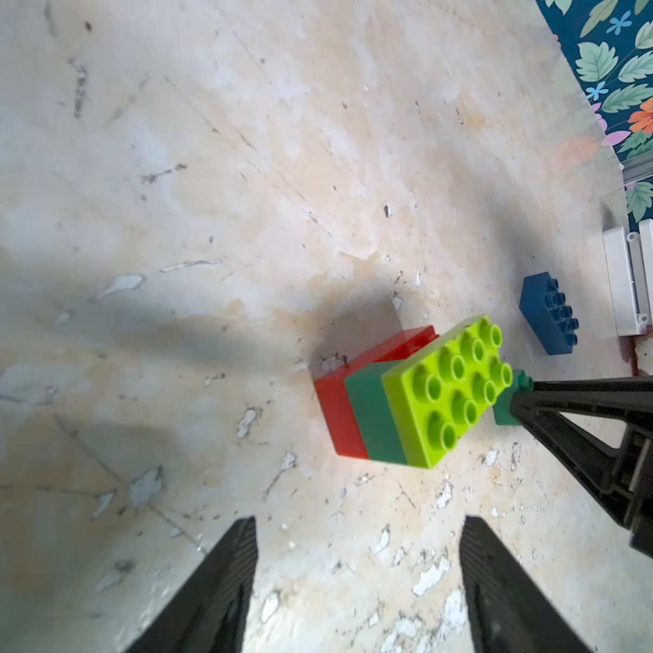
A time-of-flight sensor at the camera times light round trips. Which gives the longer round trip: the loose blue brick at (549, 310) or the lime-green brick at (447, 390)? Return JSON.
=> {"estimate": "the loose blue brick"}
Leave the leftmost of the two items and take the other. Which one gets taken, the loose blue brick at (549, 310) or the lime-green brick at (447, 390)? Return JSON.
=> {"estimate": "the loose blue brick"}
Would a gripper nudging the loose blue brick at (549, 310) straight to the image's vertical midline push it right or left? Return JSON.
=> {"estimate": "left"}
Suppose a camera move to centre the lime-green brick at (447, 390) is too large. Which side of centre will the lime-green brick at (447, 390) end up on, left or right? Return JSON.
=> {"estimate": "left"}
